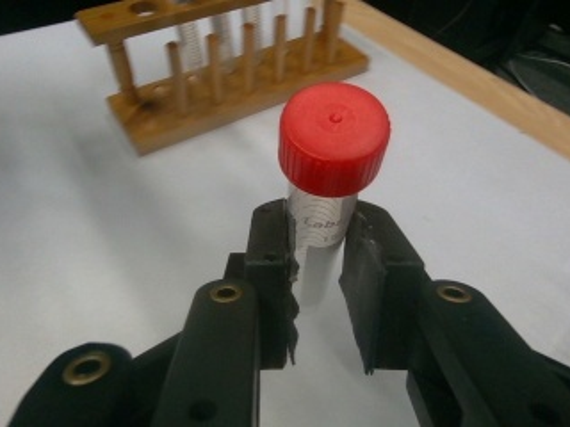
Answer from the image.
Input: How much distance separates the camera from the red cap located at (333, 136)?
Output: 65 millimetres or so.
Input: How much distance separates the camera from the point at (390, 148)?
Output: 320 millimetres or so.
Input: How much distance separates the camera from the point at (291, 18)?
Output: 459 millimetres or so.
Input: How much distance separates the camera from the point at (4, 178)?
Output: 277 millimetres or so.
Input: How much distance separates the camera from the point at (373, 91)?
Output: 369 millimetres or so.
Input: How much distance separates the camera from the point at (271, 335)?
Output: 78 millimetres or so.
